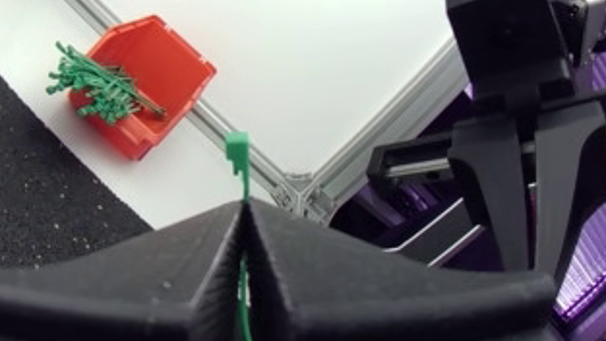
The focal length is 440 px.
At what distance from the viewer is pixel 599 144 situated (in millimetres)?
145

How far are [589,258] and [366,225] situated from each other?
256.3cm

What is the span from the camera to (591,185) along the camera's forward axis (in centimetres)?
15.8

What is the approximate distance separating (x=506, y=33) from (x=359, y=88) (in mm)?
657

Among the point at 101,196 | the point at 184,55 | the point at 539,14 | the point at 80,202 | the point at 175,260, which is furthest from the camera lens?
the point at 184,55

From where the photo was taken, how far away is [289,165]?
2.851ft

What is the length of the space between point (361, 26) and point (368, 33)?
0.80 inches

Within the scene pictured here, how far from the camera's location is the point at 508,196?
0.501 ft

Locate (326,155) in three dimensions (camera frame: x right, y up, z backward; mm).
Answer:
(46, 28, -862)

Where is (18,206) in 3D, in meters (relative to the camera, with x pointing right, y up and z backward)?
(-0.254, -0.043, -0.339)

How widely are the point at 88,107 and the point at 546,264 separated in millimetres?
405

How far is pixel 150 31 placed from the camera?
25.52 inches

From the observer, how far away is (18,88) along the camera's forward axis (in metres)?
0.45

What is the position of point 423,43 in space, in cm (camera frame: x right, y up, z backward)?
(23.0, 22.9, -77.9)

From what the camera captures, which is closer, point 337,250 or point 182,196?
point 337,250

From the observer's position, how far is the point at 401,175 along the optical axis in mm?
215

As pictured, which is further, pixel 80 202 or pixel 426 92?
pixel 426 92

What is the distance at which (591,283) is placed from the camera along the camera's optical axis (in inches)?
115.89

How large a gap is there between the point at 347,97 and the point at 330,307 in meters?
0.79

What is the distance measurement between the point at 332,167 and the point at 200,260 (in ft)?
2.54

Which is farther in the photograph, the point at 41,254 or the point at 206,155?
the point at 206,155

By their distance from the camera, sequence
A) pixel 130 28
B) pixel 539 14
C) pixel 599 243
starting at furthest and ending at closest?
1. pixel 599 243
2. pixel 130 28
3. pixel 539 14

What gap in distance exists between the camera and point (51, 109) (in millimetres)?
482
